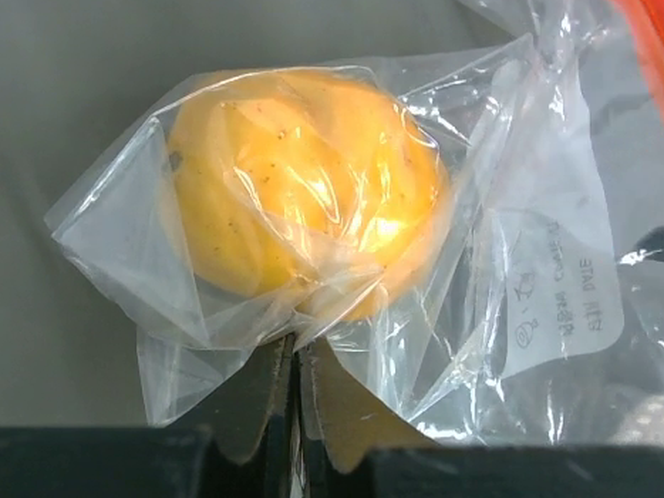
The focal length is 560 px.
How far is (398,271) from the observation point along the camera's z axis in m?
0.156

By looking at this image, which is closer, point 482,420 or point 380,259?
point 380,259

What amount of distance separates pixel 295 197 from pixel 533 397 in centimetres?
16.1

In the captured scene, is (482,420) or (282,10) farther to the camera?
(482,420)

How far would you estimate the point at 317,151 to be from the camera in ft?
0.470

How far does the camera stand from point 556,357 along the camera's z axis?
24.9 cm

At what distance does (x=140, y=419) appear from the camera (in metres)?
0.157

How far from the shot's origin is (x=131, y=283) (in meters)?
0.150

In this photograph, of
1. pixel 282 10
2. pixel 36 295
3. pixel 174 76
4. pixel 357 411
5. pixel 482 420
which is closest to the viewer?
pixel 357 411

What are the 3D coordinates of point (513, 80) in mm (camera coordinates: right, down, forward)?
(80, -74, 253)

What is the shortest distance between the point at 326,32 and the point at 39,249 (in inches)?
4.73

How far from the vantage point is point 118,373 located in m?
0.154

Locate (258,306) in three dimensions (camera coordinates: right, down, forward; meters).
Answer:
(-0.020, 0.015, 0.145)

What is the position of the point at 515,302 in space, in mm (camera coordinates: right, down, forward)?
(78, 23, 243)

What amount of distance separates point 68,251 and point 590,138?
0.228m

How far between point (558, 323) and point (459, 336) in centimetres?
5.0

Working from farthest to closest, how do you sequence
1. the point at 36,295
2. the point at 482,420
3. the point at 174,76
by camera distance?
the point at 482,420 → the point at 174,76 → the point at 36,295

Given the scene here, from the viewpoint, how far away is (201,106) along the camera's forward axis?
146 millimetres

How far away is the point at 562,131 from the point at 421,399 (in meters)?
0.137

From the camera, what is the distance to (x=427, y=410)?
0.220 meters

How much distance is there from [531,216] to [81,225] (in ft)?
0.607

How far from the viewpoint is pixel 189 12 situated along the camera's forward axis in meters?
0.167

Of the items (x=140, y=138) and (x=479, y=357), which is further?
(x=479, y=357)
